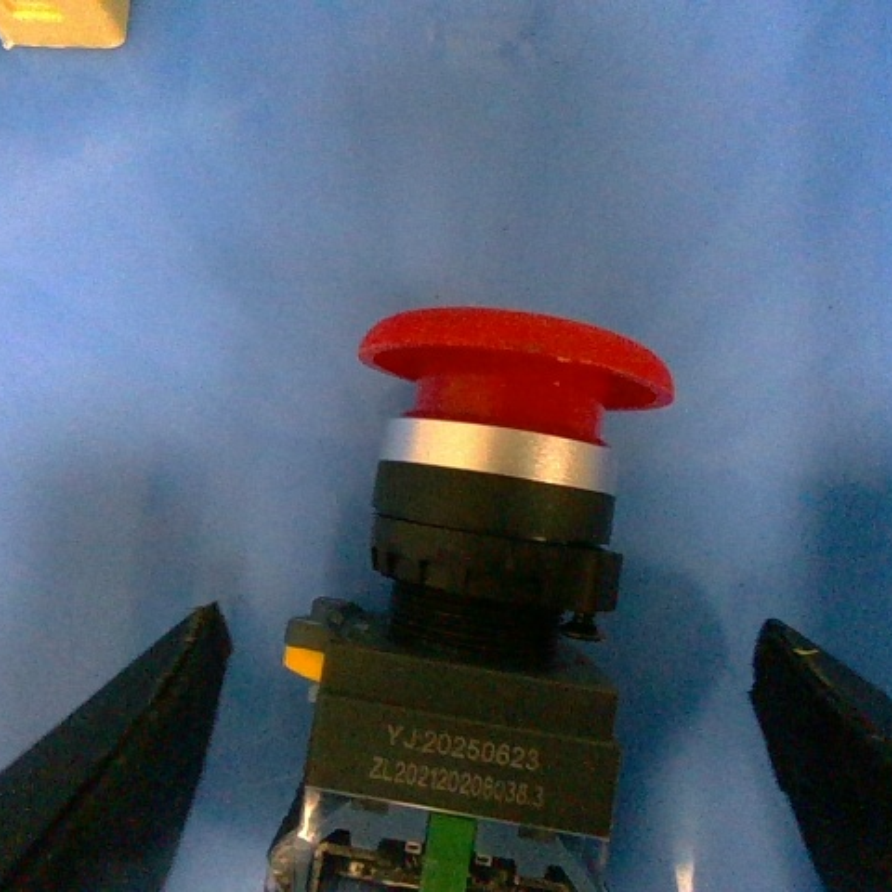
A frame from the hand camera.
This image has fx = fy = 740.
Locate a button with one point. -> x=476, y=560
